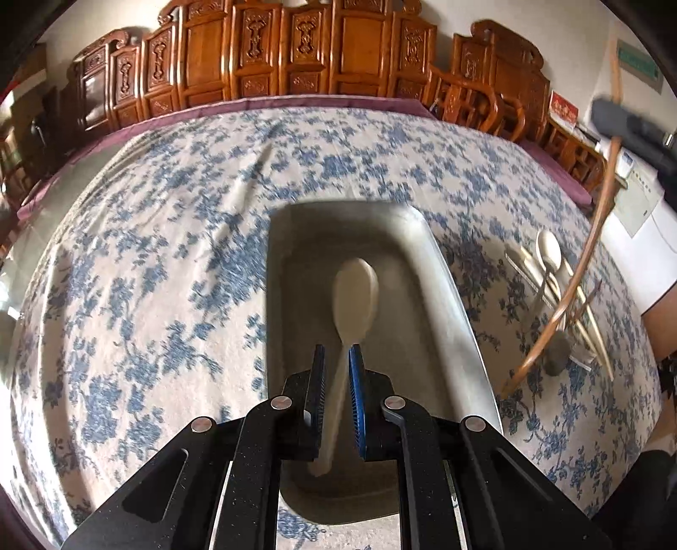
What's the z-distance of the point at (x=309, y=77) from the camera? Tell me briefly.
Somewhere near 86.3cm.
What's the camera depth reading for the point at (x=305, y=318)? Tell me briefly.
I'd say 19.7cm.
Distance from the point at (x=309, y=77) to the point at (x=515, y=150)? Tell me briefly.
About 89.0cm.
which one is more distant the point at (x=297, y=269) or the point at (x=515, y=150)
Tell me briefly.
I'd go with the point at (x=515, y=150).
Depth reading at the point at (x=401, y=306)? Tell me briefly.
Depth: 21.2cm.
depth of the point at (x=383, y=450)
Tell me briefly.
Maybe 6.4cm.
What's the depth of the point at (x=243, y=242) in this frame? Tell me briefly.
Somewhere near 23.8cm.
Estimate the real-world distance between the point at (x=297, y=269) and the point at (x=401, y=306). Tell me briefly.
Straight line: 9.4cm.
